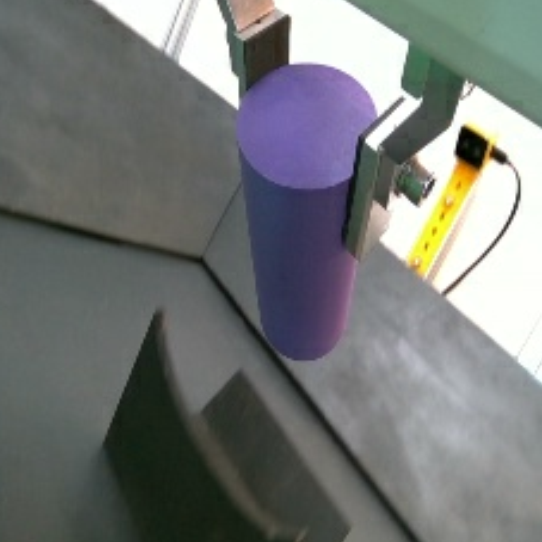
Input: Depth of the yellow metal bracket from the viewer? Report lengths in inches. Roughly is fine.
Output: 21 inches
